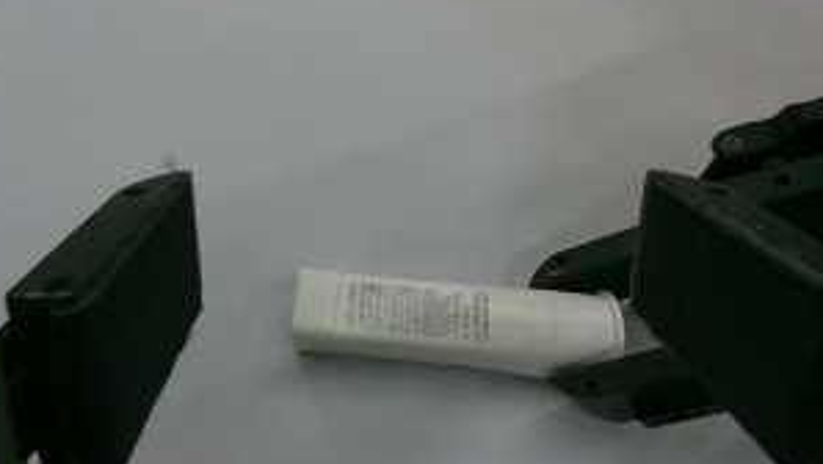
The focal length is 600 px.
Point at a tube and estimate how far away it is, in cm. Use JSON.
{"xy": [434, 321], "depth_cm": 16.0}
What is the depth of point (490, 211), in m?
0.209
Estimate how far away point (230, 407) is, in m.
0.162
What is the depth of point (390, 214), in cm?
20.5
